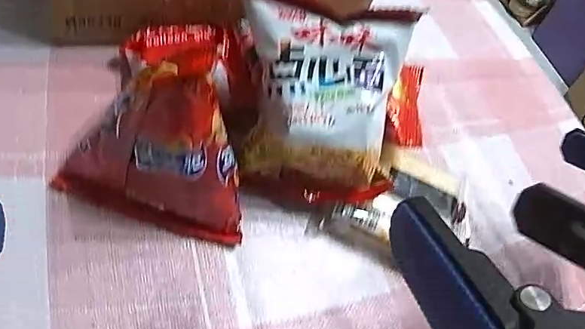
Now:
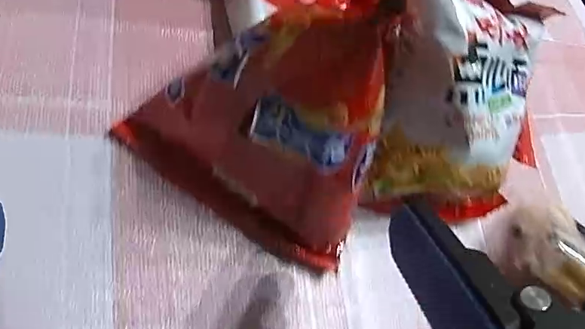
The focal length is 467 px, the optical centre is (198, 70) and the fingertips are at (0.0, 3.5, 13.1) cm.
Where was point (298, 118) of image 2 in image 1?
[161, 149]
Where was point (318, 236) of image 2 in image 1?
[217, 222]
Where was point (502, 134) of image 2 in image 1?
[339, 120]
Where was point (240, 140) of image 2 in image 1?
[133, 170]
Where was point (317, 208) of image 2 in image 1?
[203, 203]
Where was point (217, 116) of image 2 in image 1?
[114, 157]
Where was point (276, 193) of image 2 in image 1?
[172, 199]
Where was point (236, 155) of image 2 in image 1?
[135, 180]
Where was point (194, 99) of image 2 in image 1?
[97, 148]
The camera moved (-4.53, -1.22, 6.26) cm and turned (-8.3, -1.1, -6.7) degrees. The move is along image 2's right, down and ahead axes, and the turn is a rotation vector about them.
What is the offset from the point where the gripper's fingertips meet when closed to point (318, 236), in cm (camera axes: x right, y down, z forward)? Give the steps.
In image 1: (217, 222)
Lens distortion: too large to triangulate
Depth by eye ≈ 15.2 cm
Right of the camera ≈ 4.2 cm
Down from the camera ≈ 5.8 cm
Offset = (right, down, depth) - fingertips = (4.2, 5.8, 15.2) - (0.0, 3.5, 13.1) = (4.2, 2.3, 2.1) cm
Between the fingers? no
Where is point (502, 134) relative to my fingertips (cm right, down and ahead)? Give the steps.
In image 1: (339, 120)
Lens distortion: too large to triangulate
Depth by eye ≈ 14.5 cm
Right of the camera ≈ 11.3 cm
Down from the camera ≈ 2.4 cm
Offset = (right, down, depth) - fingertips = (11.3, 2.4, 14.5) - (0.0, 3.5, 13.1) = (11.3, -1.1, 1.4) cm
Between the fingers? no
